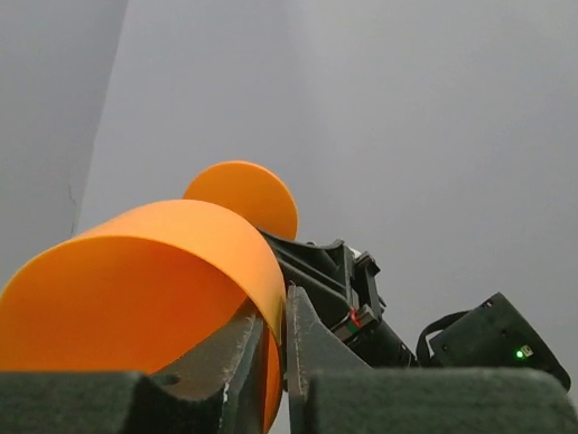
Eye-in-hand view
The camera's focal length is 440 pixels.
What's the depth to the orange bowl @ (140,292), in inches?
6.0 in
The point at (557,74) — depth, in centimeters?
51.5 cm
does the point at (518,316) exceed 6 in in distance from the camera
Yes
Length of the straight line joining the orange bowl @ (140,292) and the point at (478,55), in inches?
20.9 in
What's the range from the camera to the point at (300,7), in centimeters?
61.4 cm
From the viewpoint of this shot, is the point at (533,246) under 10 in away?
No
